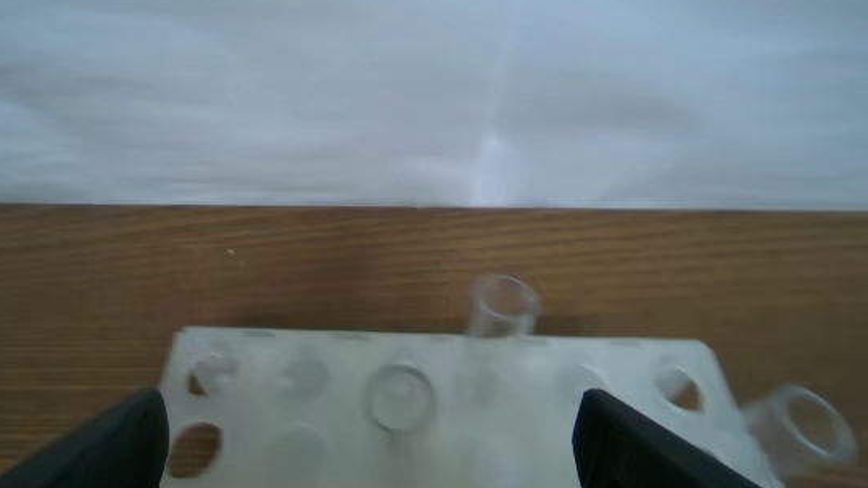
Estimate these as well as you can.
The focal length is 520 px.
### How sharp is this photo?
The photo is rather blurry, with soft edges on the clear tubes and the objects around them.

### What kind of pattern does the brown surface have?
Streaky wood grain

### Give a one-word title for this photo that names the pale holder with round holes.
Rack

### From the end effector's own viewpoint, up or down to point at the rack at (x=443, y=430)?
down

